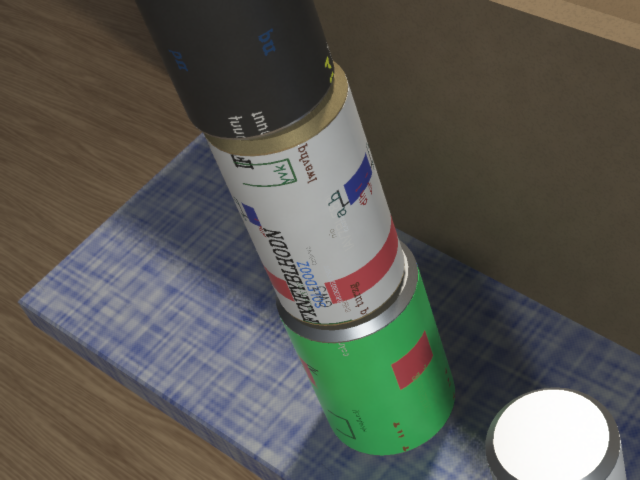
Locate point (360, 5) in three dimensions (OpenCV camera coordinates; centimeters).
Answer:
(2.1, -12.2, 59.6)

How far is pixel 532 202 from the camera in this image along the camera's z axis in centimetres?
60.4

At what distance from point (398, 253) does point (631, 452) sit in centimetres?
16.4

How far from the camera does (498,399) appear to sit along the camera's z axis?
63.5cm

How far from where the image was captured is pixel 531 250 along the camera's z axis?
0.638m

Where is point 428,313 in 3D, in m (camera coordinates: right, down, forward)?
(0.055, 0.037, 0.586)

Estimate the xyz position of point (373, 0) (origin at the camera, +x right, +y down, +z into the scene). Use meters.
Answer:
(0.027, -0.122, 0.584)

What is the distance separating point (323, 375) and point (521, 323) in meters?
0.144

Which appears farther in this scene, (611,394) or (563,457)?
(611,394)

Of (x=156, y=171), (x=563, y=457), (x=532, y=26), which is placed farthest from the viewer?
(x=156, y=171)

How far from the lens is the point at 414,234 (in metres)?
0.733

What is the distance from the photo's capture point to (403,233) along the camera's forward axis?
74.1cm

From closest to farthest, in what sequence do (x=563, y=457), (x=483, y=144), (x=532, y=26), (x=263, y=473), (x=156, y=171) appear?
1. (x=563, y=457)
2. (x=532, y=26)
3. (x=483, y=144)
4. (x=263, y=473)
5. (x=156, y=171)

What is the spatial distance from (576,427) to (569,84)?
0.512 ft

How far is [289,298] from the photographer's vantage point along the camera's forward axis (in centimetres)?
54.8

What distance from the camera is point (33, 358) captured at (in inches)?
82.64

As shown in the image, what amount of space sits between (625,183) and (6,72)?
2.462 meters

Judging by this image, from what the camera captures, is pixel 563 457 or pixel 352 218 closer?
pixel 563 457

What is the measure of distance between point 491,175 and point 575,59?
0.412ft

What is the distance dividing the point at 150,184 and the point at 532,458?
46.3cm

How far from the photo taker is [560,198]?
0.582 m

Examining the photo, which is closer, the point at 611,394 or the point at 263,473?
the point at 611,394

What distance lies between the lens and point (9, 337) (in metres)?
2.154
